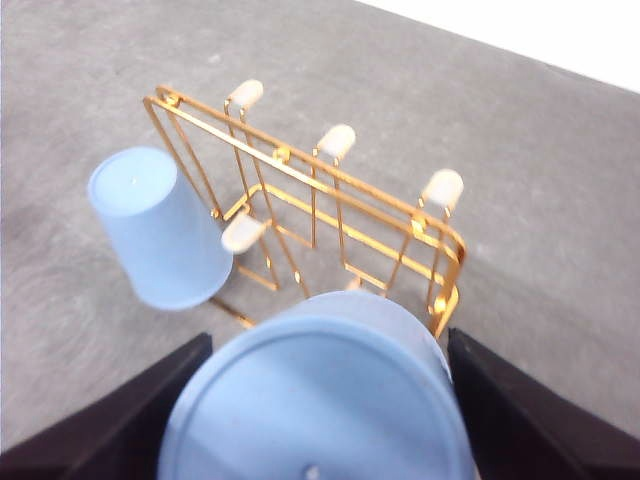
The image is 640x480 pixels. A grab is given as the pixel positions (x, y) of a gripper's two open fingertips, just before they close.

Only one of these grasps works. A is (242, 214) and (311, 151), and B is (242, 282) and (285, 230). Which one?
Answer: A

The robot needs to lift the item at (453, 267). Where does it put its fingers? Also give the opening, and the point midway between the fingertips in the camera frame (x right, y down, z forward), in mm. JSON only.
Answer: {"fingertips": [[261, 205], [301, 164]], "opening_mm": 40, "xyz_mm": [-29, -34, 284]}

